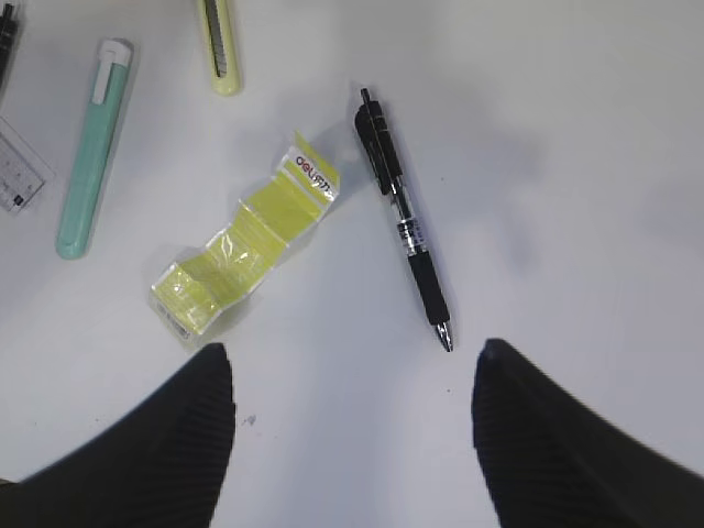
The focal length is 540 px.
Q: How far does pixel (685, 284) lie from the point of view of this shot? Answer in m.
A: 0.272
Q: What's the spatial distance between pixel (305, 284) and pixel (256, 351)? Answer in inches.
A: 1.9
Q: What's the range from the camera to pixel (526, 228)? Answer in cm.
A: 28.4
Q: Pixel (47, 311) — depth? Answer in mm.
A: 323
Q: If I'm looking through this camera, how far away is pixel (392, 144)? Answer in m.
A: 0.288
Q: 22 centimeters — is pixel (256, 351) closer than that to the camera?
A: Nope
